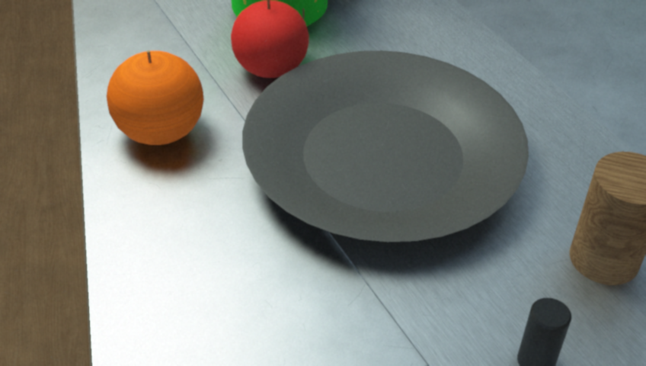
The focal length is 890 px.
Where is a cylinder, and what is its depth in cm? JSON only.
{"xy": [544, 333], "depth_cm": 51.7}
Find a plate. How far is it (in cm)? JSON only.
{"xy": [385, 146], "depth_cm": 69.1}
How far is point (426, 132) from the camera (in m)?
0.704
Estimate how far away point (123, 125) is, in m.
0.665
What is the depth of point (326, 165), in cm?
67.4
